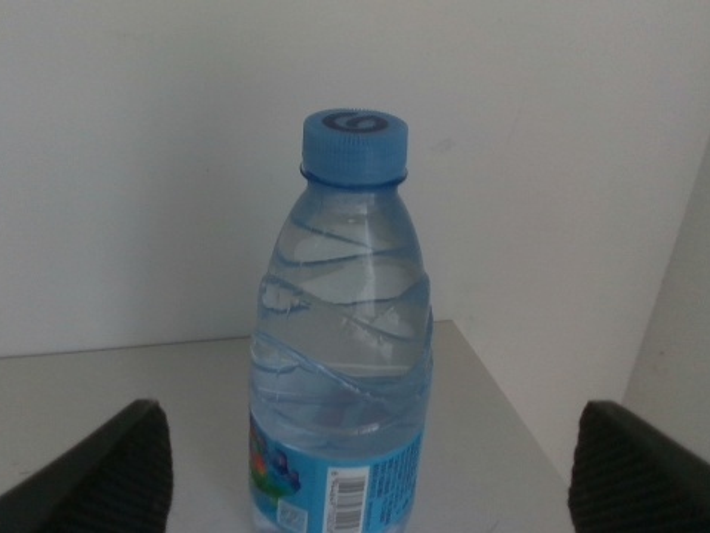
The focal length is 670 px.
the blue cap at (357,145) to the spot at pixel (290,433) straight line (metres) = 0.10
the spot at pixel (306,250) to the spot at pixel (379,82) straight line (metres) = 0.15
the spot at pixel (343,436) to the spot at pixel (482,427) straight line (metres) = 0.14
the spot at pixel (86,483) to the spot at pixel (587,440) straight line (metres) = 0.08
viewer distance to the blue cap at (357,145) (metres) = 0.19
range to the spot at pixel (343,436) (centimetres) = 22
